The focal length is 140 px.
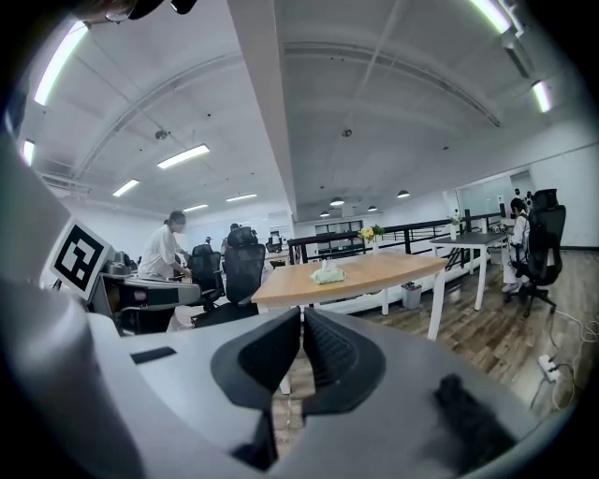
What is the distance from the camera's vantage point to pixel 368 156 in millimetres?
3993

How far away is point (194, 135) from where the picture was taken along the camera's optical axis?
2.202 meters

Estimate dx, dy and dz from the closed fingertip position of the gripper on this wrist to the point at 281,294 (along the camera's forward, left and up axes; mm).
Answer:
(540, 98, -207)

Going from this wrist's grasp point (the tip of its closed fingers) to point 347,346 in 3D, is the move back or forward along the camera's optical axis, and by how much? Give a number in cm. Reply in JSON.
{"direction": "back", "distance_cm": 4.7}

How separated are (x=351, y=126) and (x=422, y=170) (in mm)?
3677

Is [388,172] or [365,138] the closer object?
[365,138]

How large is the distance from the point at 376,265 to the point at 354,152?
419.2 cm

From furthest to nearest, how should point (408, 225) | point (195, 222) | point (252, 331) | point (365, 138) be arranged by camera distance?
1. point (195, 222)
2. point (365, 138)
3. point (408, 225)
4. point (252, 331)

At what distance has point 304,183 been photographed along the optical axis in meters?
5.411

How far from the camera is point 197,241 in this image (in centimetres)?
516.7

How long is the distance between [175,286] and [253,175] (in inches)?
219.17

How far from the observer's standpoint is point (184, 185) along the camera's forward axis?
4.092 m

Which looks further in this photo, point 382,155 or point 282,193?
point 282,193

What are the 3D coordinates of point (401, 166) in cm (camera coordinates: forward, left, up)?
(440.4, -374.3, 283.7)

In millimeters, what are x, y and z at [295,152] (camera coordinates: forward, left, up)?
(3572, 222, 2435)

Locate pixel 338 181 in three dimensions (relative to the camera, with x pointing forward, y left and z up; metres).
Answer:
(5.525, -1.458, 2.415)

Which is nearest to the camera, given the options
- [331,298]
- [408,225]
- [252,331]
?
[252,331]

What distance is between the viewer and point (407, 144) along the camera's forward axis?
3226 mm

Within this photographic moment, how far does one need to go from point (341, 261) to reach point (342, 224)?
20.873ft

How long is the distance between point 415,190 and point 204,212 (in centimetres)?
909.3

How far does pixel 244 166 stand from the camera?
164.85 inches

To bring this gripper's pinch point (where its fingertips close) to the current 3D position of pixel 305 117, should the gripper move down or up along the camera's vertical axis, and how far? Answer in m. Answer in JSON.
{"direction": "up", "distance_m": 2.598}

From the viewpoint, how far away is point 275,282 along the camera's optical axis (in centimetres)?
87.3

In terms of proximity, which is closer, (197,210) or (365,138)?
(365,138)

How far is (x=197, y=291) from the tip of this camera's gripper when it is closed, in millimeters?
141

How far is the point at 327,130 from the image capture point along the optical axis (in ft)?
9.342

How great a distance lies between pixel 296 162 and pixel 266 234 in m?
3.166
